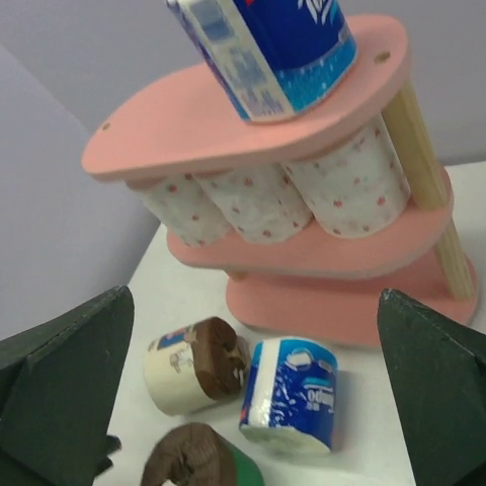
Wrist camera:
Operator: If the gripper moved right, as seen from its wrist camera, would that carry it toward the wooden post at [401, 113]?
Robot: yes
Operator: With pixel rows counted downward from the top edge, which has the smaller row number, the blue-and-white roll at [289, 405] or the wooden post at [401, 113]?
Robot: the wooden post
Operator: If the gripper drifted off the blue roll at [276, 45] and ended up over the wooden post at [401, 113], which way did it drift, right or left?
Robot: right
Operator: If something moved straight from the lens to each object at the same pace, which trip, to the blue-and-white roll at [289, 405] or the blue roll at [276, 45], would be slower?
Robot: the blue-and-white roll
Operator: Using a camera frame where z increases straight out from the lens, is the z value of the blue roll at [276, 45] larger than that of the blue-and-white roll at [289, 405]?
Robot: no
